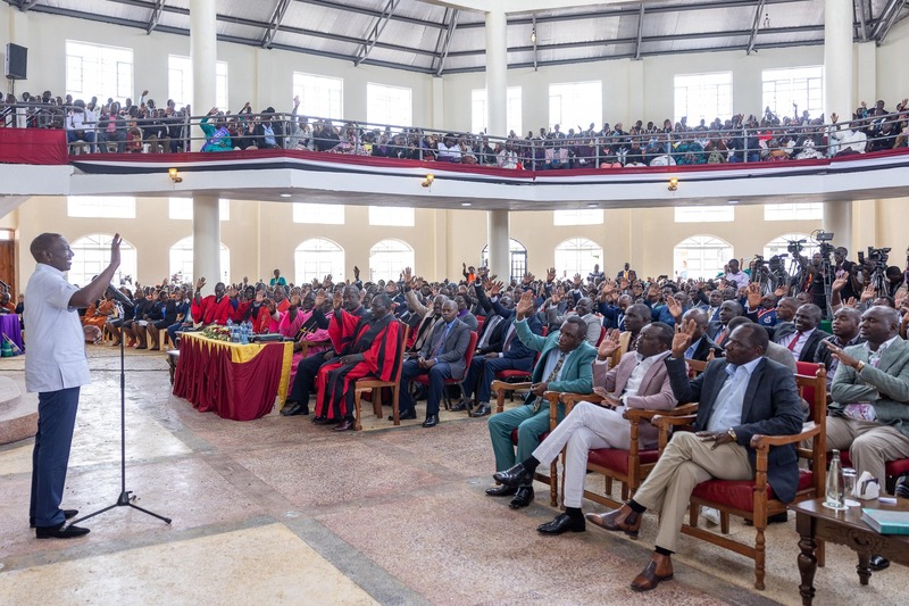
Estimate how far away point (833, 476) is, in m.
3.49
